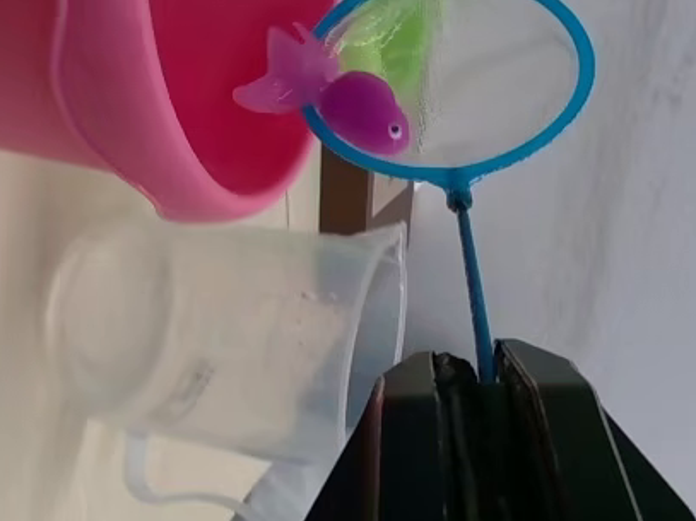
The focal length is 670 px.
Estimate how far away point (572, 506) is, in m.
0.060
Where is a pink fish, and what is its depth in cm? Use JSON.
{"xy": [344, 98], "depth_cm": 16.4}
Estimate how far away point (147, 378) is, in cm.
24.0
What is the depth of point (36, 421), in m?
0.245
